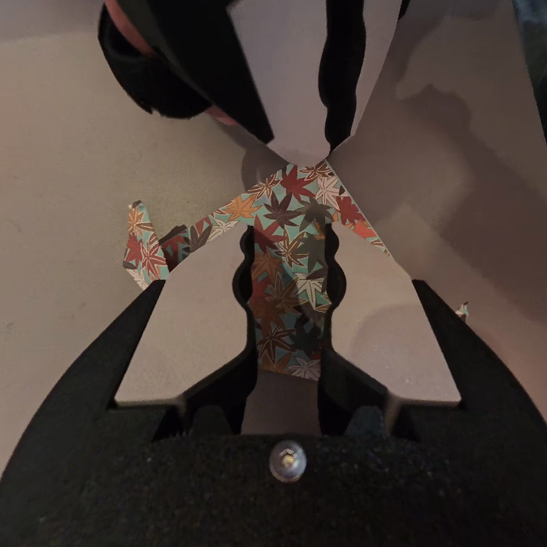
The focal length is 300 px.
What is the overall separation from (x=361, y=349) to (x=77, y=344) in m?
0.136

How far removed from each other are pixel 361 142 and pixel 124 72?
0.110 m

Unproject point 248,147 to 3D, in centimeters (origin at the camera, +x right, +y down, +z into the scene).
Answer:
(-1.2, -6.4, 14.9)

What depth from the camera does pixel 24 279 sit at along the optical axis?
15.3 centimetres

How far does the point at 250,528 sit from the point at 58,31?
8.96 inches

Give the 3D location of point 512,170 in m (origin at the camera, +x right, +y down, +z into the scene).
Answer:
(0.120, -0.052, 0.140)

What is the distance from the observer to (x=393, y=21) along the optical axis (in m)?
0.091

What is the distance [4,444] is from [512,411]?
194 mm

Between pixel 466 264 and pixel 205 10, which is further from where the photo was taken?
pixel 466 264

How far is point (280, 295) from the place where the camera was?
0.144 metres

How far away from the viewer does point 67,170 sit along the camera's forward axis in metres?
0.155

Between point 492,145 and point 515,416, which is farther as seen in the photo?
point 492,145

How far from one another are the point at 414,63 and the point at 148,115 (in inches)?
5.53

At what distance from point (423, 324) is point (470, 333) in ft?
0.036

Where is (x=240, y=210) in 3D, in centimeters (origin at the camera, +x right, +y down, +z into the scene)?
(-1.5, -3.2, 14.8)

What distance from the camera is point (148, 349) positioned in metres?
0.076

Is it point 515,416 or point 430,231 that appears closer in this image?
point 515,416

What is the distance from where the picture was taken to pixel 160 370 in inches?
2.79

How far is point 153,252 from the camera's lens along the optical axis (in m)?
0.139

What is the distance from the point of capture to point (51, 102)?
0.515 ft

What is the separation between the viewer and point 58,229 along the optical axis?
153 millimetres
